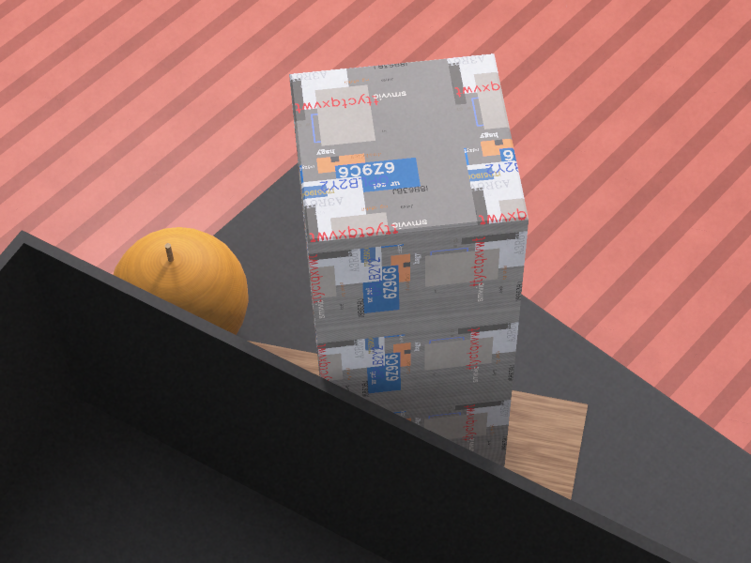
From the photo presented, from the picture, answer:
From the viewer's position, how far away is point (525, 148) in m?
1.74

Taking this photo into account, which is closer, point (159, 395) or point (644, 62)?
point (159, 395)

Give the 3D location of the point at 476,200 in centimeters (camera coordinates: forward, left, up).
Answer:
(49.6, -3.2, 2.6)

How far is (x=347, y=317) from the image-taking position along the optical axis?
52.7 cm

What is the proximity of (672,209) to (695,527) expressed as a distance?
1.07 metres

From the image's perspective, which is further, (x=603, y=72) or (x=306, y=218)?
(x=603, y=72)

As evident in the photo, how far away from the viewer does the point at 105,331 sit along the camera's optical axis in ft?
2.02

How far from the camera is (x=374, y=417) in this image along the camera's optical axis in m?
0.55

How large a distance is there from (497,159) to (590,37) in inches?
53.69

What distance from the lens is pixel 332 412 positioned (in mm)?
561

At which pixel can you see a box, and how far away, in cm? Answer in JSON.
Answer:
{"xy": [415, 240], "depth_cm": 49.5}

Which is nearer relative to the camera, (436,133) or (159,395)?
(436,133)

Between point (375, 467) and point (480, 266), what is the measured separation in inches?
4.14

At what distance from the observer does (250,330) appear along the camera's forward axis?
27.92 inches

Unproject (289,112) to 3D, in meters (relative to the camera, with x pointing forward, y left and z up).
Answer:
(1.776, 0.097, 0.191)

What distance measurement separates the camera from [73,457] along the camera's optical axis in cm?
67.1

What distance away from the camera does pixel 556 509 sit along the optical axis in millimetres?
527

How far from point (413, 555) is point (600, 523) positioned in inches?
4.76
